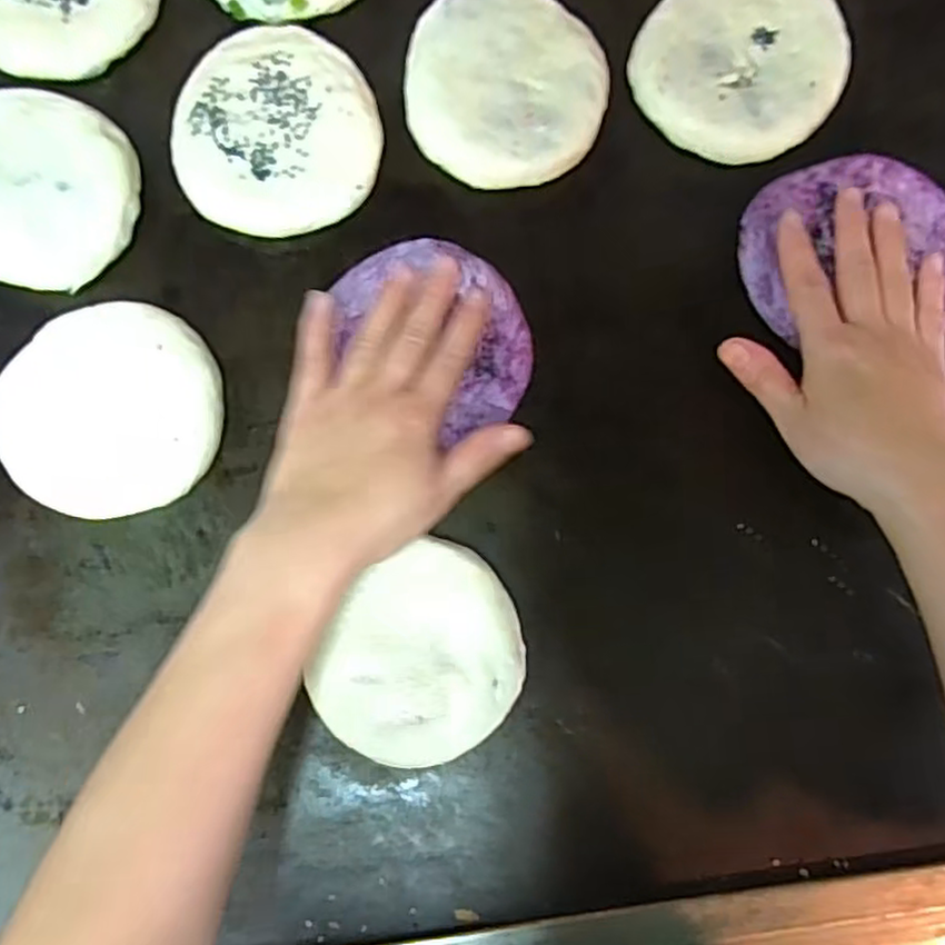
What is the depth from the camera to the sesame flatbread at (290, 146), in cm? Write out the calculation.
Edges: (169, 138), (384, 138)
True size parallel to the image plane ≈ 12.3 cm
Size in the image = 384 - 169 = 215 px
Focal length ≈ 760 px
Depth = focal length · true size / size in the image = 760 · 12.3 / 215 = 43.5 cm
